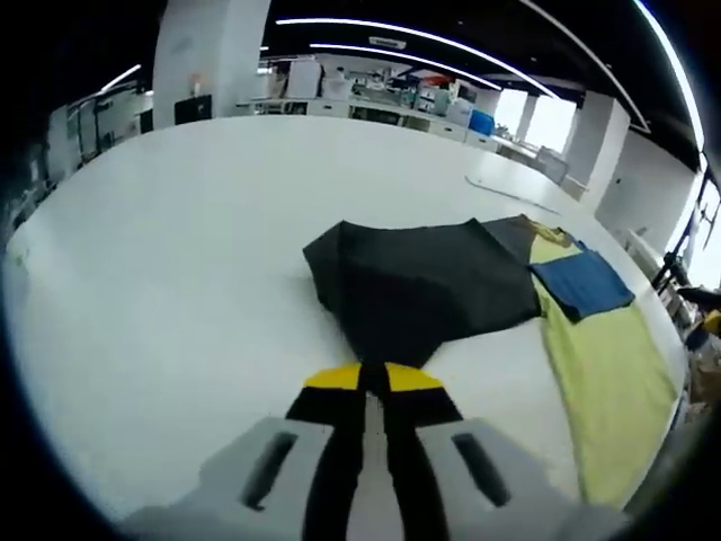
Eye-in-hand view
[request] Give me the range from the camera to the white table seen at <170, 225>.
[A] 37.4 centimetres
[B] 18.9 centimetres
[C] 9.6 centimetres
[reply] B
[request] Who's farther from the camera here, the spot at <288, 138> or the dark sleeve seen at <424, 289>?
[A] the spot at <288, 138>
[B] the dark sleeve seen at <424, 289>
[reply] A
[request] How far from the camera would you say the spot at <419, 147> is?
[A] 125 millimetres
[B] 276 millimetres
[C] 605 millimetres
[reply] C
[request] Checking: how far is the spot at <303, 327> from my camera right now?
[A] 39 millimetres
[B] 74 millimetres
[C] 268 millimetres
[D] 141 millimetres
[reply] D
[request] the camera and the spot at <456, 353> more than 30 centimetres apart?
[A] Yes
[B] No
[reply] B
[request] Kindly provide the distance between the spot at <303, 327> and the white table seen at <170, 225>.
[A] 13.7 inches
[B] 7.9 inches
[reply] B
